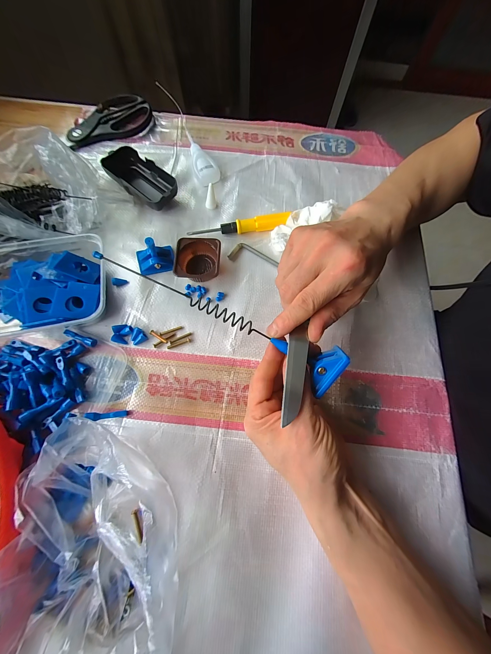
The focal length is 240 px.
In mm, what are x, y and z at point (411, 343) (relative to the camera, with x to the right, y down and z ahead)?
(192, 19, 274)

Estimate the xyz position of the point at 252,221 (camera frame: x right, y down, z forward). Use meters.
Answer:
(0.009, -0.139, 0.311)

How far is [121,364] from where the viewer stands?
0.264m

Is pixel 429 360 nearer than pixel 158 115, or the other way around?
pixel 429 360

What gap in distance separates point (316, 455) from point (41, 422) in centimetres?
26.3

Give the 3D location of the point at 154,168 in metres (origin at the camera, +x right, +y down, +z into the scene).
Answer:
(-0.128, -0.223, 0.331)

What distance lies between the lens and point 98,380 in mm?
259

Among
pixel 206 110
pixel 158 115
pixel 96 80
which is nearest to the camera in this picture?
pixel 158 115

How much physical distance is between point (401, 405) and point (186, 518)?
242 mm

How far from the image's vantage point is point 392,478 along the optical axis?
9.17 inches

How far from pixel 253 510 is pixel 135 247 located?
0.328 meters

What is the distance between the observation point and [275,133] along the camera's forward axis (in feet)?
1.273

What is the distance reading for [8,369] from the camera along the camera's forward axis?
0.251 m

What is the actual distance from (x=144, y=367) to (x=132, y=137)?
1.227 feet

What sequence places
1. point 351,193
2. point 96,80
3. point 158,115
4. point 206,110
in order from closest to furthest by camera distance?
point 351,193
point 158,115
point 96,80
point 206,110

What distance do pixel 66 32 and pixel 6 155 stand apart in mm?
1026

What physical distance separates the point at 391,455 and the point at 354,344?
11.7 centimetres

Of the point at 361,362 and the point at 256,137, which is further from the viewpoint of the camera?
the point at 256,137

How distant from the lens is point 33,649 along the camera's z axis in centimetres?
15.9

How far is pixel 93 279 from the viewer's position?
10.88 inches

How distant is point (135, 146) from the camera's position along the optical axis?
37.7cm

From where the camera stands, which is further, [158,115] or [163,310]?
[158,115]

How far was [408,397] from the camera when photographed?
0.254 meters
